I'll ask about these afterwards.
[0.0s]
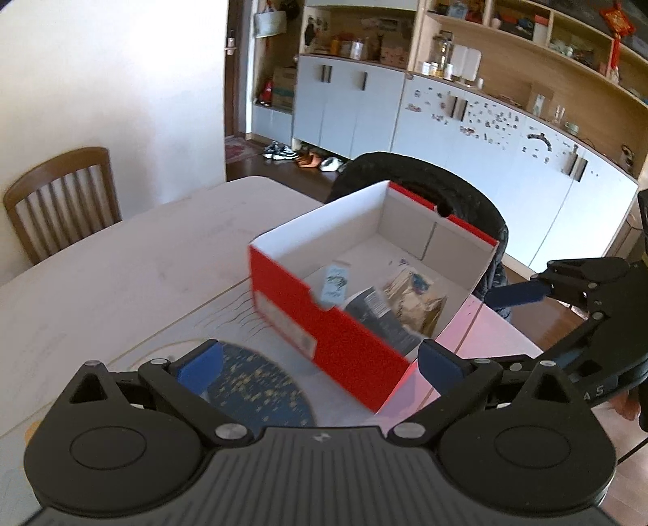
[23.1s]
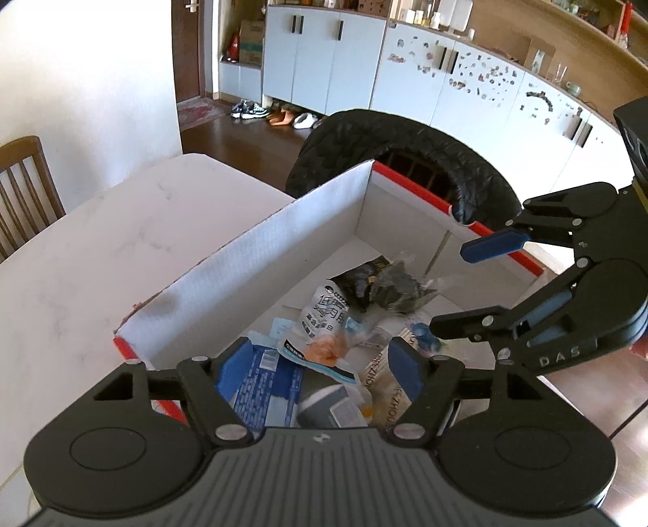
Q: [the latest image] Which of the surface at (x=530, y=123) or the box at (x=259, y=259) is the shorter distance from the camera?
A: The box at (x=259, y=259) is closer to the camera.
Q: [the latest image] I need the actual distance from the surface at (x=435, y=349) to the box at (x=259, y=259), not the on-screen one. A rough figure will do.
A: Somewhere around 16cm.
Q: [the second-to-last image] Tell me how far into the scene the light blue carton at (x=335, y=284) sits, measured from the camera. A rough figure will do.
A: Looks like 39cm.
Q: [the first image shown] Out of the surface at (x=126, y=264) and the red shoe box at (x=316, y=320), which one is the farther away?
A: The surface at (x=126, y=264) is further away.
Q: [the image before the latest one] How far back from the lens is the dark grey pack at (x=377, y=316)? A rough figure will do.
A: 32cm from the camera.
